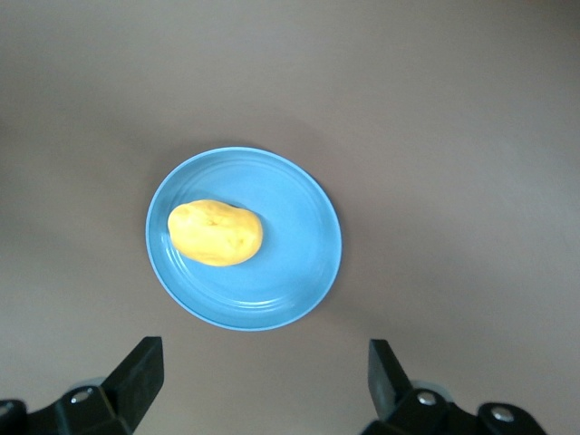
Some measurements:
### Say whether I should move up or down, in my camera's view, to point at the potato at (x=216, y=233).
Camera frame says up.

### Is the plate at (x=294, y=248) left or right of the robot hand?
Should be right.

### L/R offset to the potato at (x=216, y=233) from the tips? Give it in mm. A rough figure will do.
57 millimeters to the left, approximately.

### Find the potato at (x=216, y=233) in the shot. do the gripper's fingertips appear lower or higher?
The gripper's fingertips are lower in the shot.

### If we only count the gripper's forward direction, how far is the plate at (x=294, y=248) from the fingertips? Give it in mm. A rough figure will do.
203 millimeters more.

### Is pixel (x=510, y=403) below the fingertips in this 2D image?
Yes.

